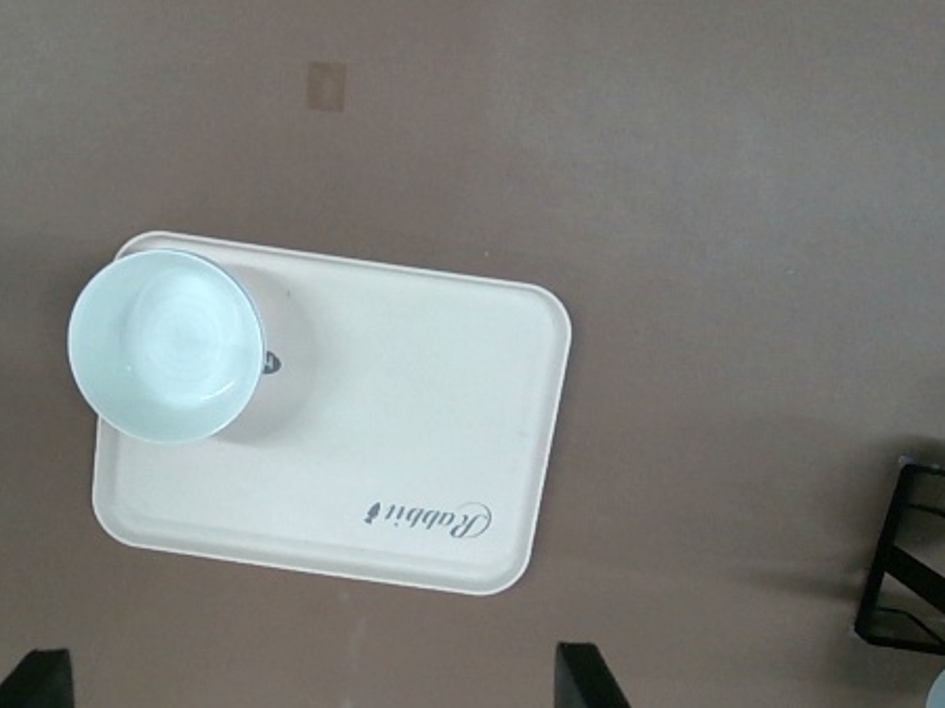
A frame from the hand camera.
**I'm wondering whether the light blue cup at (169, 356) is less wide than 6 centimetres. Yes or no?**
no

